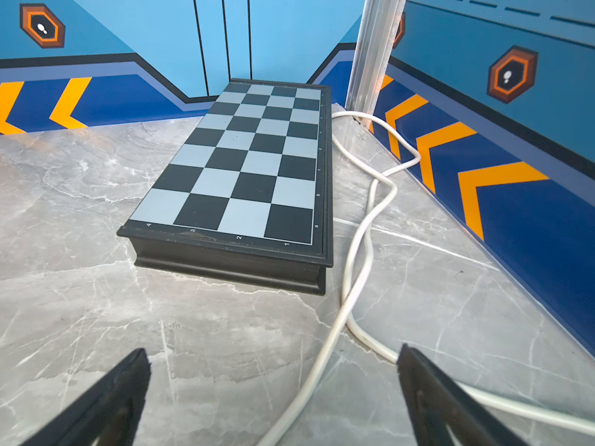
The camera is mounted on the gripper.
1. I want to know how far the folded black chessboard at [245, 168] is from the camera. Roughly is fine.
24 centimetres
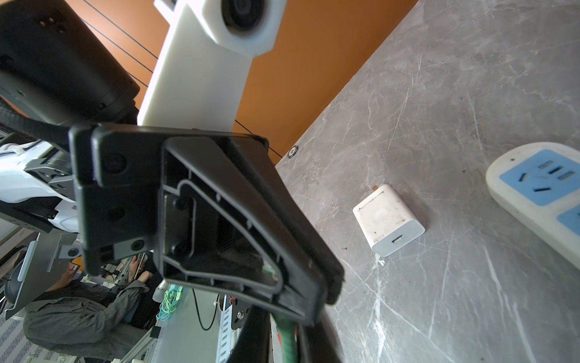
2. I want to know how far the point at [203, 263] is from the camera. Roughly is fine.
9 centimetres
